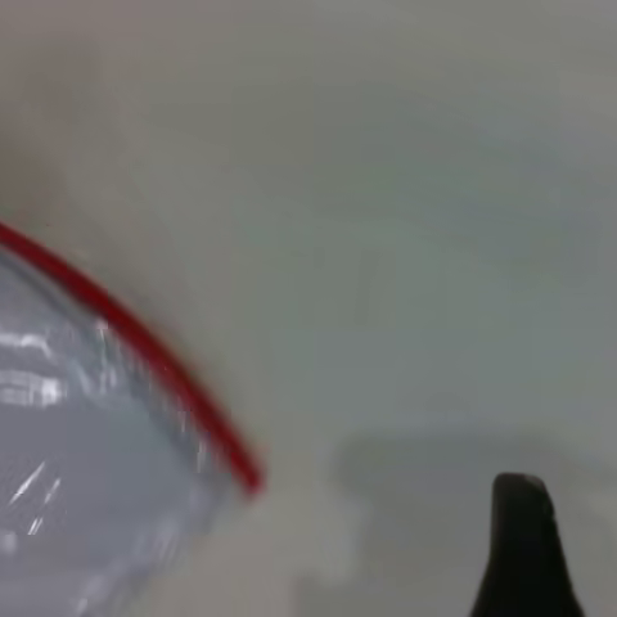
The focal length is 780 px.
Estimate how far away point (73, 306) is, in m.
0.33
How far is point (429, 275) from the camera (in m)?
0.35
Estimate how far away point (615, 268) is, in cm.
36.0
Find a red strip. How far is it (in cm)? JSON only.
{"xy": [162, 363], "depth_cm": 32.7}
